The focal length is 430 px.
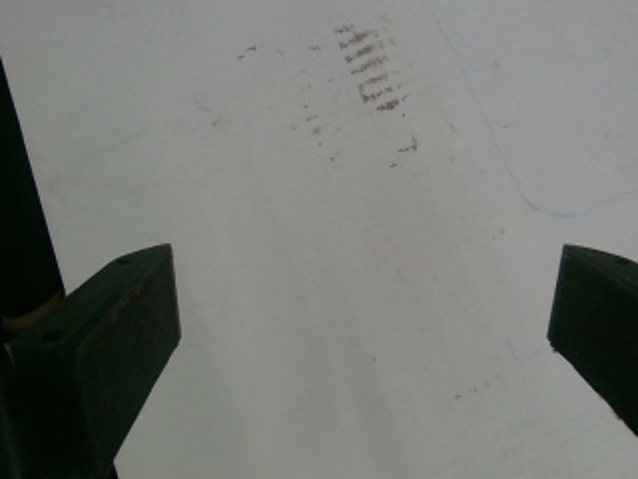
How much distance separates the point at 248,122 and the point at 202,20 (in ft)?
0.28

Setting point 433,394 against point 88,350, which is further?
point 433,394

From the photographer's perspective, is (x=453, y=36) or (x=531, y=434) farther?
(x=453, y=36)

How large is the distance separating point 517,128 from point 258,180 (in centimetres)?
18.7

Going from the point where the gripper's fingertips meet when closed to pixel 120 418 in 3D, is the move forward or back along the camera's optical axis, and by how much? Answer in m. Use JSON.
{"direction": "back", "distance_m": 0.040}

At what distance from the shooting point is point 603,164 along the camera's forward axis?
0.31m

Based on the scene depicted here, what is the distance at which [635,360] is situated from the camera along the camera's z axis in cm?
7.5

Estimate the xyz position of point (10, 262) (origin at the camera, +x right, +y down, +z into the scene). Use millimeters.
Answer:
(-325, 24, 457)

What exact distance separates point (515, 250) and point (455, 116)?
102 mm

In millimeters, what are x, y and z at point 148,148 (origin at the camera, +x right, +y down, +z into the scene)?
(-114, -61, 290)

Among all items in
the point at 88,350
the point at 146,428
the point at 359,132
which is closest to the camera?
the point at 88,350

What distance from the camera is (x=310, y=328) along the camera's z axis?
27.4 cm

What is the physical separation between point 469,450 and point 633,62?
0.30m

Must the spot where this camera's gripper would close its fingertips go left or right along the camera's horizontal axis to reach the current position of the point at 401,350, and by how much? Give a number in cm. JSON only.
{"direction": "right", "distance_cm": 4.3}

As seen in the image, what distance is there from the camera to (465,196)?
29.5cm

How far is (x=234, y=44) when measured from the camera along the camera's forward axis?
12.06 inches

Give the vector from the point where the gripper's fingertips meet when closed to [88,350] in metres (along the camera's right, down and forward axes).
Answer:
(-0.043, 0.010, -0.050)

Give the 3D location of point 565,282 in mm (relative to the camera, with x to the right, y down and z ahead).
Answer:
(53, 9, 93)

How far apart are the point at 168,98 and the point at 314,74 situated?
10.2 cm

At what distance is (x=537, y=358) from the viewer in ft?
0.91

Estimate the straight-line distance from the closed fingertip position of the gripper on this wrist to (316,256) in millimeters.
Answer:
171

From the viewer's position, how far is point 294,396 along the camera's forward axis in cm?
26.6

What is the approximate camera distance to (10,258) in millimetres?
455

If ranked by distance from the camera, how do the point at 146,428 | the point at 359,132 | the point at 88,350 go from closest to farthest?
1. the point at 88,350
2. the point at 146,428
3. the point at 359,132

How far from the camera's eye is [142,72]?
299 millimetres

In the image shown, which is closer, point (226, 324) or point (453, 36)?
point (226, 324)

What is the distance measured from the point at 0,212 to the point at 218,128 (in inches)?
11.16
